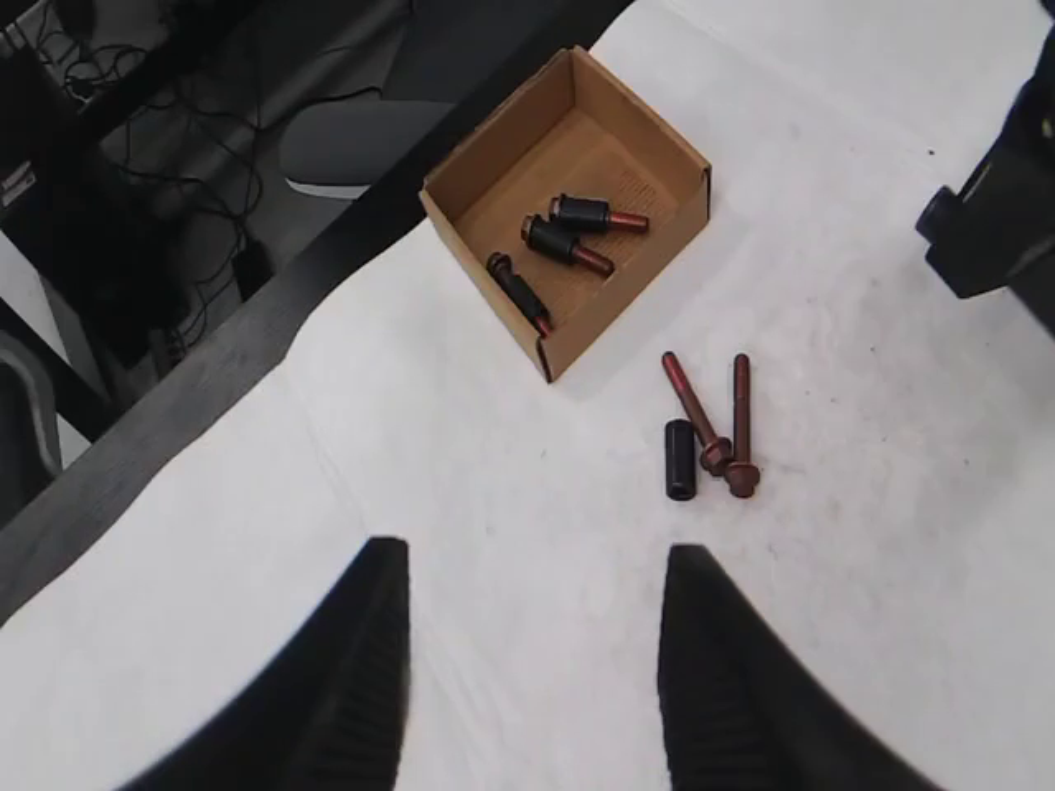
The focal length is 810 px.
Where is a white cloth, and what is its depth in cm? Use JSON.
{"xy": [892, 544], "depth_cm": 39.8}
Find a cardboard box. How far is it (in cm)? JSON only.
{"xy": [572, 132], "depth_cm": 58.7}
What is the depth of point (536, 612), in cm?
42.5
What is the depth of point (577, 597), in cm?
42.4
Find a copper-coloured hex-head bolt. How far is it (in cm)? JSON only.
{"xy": [742, 473], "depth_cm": 42.2}
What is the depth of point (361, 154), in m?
0.70
